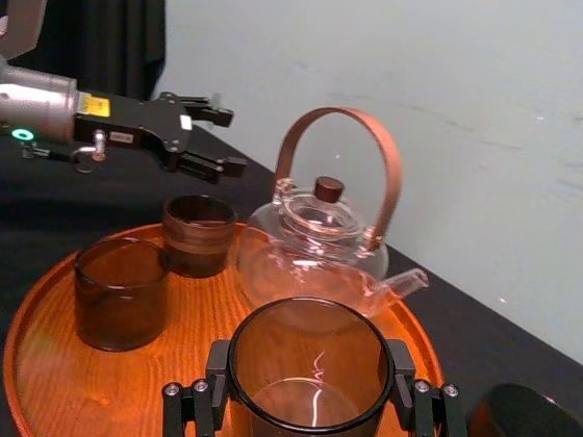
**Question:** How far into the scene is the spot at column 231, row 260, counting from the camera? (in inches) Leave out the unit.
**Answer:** 17.3

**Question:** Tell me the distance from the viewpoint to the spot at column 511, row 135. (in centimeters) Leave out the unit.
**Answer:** 44.7

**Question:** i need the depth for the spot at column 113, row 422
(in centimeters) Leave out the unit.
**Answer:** 24.8

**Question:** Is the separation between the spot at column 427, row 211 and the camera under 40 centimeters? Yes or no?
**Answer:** no

